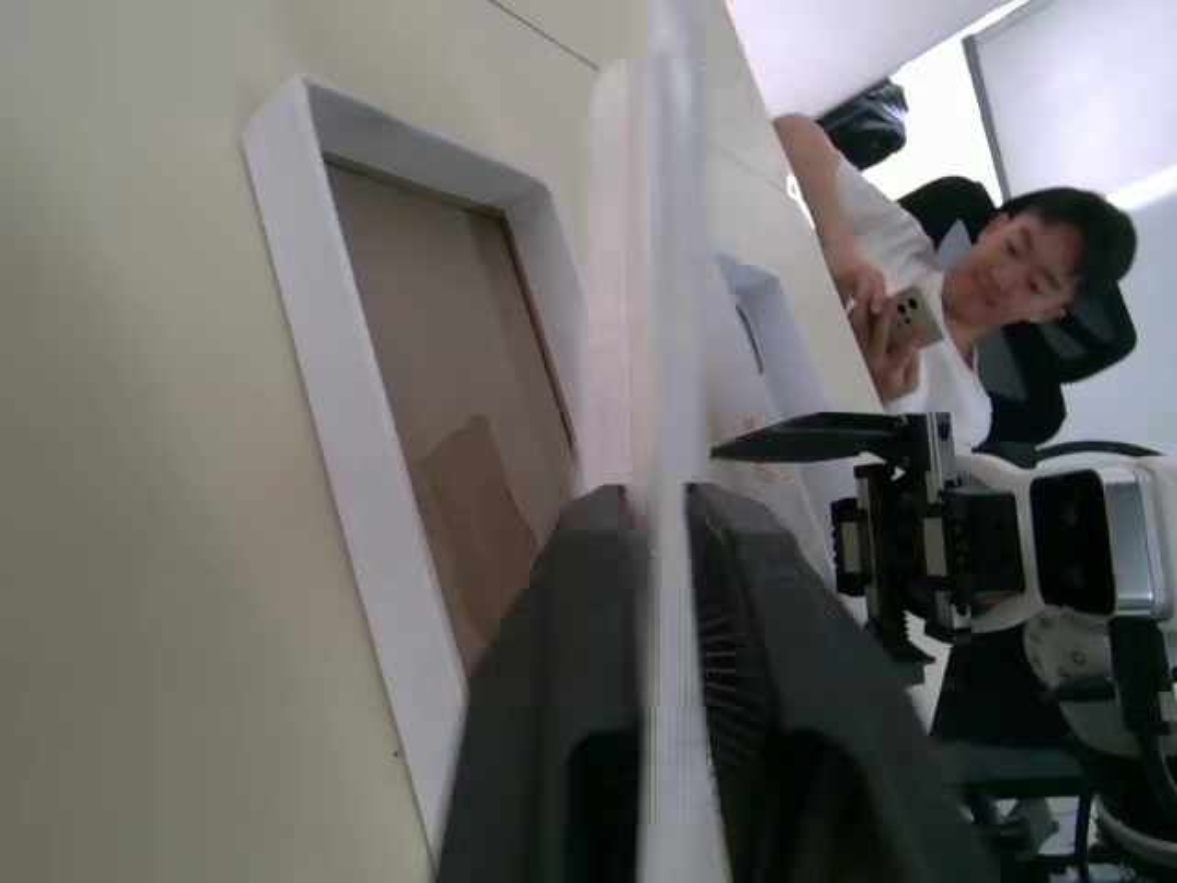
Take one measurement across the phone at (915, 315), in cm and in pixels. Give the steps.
Physical size ≈ 6.8 cm
Edges: (915, 287), (915, 344)
Size in the image = 344 - 287 = 57 px
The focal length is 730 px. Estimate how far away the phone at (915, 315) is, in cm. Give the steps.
Depth = focal length * physical size / size in the image = 730 * 6.8 / 57 = 87.1 cm
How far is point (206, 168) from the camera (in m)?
0.152
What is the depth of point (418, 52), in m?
0.235
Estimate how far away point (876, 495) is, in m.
0.266
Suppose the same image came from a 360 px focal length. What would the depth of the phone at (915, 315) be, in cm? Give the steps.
Depth = focal length * physical size / size in the image = 360 * 6.8 / 57 = 42.9 cm
